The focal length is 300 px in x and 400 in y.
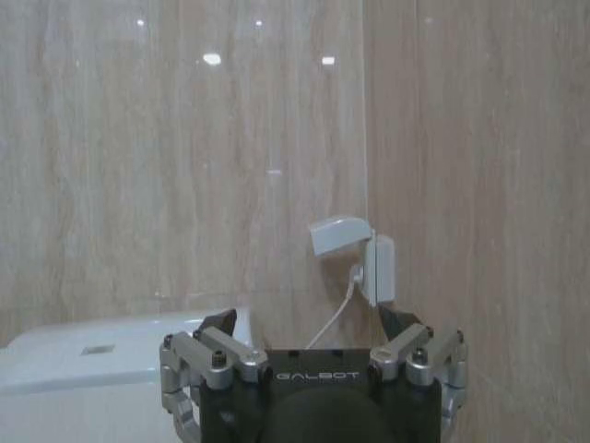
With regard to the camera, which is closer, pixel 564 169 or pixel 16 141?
pixel 564 169

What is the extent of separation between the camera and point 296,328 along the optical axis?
0.58 metres

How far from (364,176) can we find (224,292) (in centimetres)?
33.0

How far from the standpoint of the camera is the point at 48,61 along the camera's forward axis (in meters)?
0.58

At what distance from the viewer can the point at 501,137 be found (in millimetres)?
273

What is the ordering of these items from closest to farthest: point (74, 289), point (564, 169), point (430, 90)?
point (564, 169)
point (430, 90)
point (74, 289)

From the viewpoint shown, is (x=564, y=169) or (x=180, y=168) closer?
(x=564, y=169)

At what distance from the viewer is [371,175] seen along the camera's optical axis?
0.61 m

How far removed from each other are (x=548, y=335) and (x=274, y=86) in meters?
0.53

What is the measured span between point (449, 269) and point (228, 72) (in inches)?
19.39

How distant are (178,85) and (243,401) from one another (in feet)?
1.95

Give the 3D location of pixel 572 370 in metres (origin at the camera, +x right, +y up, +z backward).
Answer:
(0.199, -0.078, -0.216)

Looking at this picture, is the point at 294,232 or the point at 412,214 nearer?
the point at 412,214

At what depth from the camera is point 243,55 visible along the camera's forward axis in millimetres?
609

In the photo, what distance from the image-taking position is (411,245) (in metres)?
0.47

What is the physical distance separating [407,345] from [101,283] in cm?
60.6

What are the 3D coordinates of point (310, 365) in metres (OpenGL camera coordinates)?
(0.005, -0.044, -0.126)

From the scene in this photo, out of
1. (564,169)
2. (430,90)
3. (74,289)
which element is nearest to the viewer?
(564,169)

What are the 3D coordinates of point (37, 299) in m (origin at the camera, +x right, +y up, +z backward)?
(-0.491, -0.100, -0.552)

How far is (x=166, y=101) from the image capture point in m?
0.59

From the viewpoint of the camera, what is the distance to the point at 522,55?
0.812 feet

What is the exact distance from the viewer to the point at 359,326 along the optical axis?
1.957 feet

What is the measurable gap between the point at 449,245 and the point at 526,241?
0.12 m
